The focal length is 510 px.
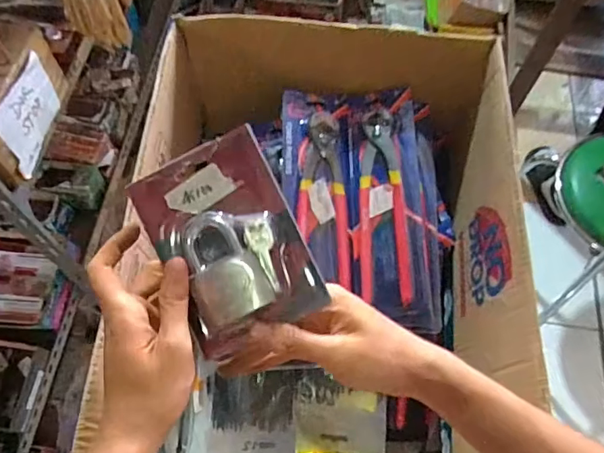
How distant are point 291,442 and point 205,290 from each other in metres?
0.228

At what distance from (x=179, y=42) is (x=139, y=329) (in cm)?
34.9

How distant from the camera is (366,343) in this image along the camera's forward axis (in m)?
0.332

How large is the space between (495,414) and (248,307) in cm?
17.3

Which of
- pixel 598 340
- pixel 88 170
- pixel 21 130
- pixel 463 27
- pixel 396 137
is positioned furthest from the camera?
pixel 463 27

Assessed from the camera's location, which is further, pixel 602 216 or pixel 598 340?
pixel 598 340

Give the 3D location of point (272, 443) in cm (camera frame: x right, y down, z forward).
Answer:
(-2.8, 21.3, 49.8)

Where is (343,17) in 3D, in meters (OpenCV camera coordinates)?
(0.165, -0.821, 2.015)

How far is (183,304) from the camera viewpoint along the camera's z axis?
0.338 m

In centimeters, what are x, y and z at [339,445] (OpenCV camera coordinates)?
(3.7, 21.8, 50.4)

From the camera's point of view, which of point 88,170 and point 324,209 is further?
point 88,170

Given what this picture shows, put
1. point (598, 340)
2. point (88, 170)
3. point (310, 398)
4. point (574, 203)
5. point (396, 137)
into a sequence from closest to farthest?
point (310, 398)
point (396, 137)
point (88, 170)
point (574, 203)
point (598, 340)

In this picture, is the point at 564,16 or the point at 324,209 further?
the point at 564,16

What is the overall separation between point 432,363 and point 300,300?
0.316 feet

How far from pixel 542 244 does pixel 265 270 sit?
1497mm

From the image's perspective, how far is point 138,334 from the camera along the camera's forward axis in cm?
32.0

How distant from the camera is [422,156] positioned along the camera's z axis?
578 millimetres

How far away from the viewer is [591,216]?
1123 millimetres

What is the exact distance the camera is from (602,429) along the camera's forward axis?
1415 mm

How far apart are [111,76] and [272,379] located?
0.849 metres

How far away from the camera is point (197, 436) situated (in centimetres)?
56.7

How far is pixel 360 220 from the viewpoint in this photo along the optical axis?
53.7 cm

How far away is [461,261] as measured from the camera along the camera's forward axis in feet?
1.826
